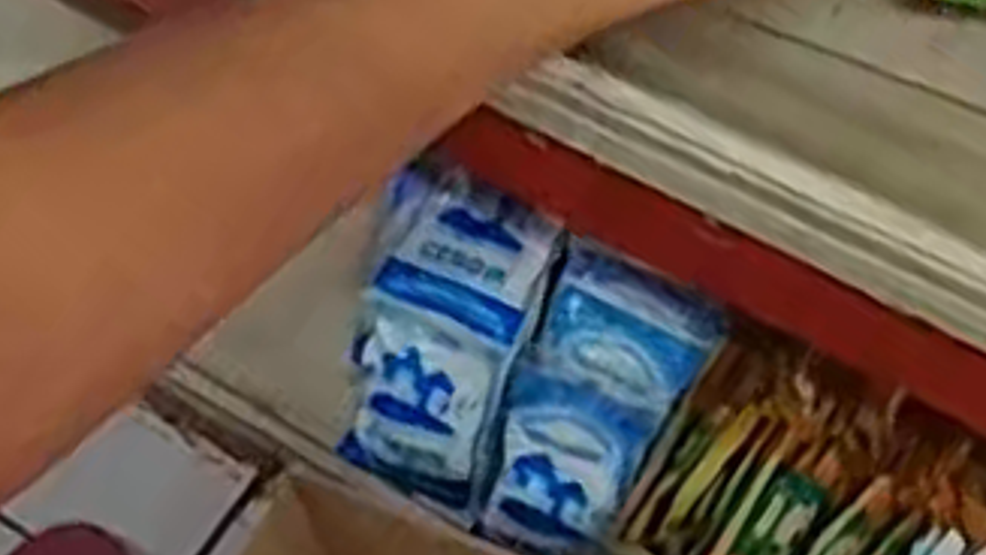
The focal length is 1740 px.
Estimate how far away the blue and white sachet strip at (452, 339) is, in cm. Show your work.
Endpoints: (489, 188), (386, 485)
True span ≈ 15.7 cm
Apparent span = √((489 - 386)² + (485 - 188)²) = 314 px
Distance from the camera = focal length × true span / apparent span = 1740 × 15.7 / 314 = 87.0 cm
